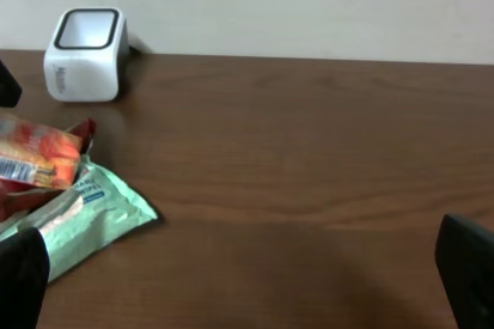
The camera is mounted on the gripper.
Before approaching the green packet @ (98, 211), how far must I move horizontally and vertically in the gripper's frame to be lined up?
It's 9.6 cm left and 10.5 cm down in the gripper's frame.
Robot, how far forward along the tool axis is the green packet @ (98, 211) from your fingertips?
That'd be 15.0 cm.
